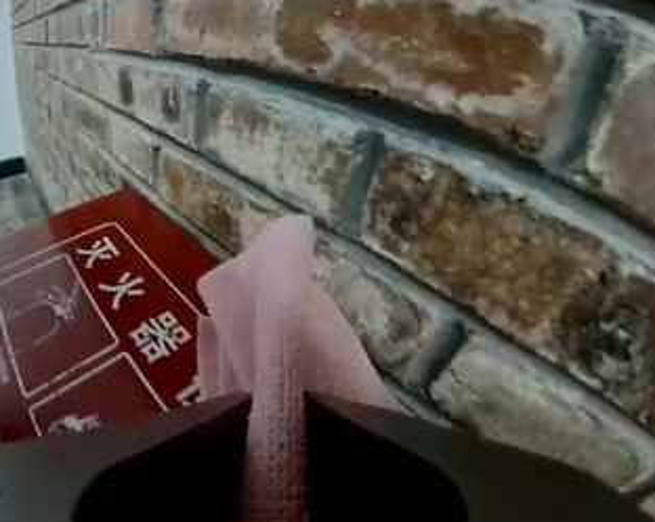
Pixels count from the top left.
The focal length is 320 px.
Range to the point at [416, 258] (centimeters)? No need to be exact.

Close to 13 cm.

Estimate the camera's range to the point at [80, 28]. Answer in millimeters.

That's 254 mm.

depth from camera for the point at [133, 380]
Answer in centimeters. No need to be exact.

It's about 11 cm away.

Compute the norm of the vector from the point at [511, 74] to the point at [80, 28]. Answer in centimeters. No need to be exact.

That's roughly 45 cm.

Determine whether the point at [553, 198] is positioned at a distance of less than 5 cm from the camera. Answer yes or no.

No

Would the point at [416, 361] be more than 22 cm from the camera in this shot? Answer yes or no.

No

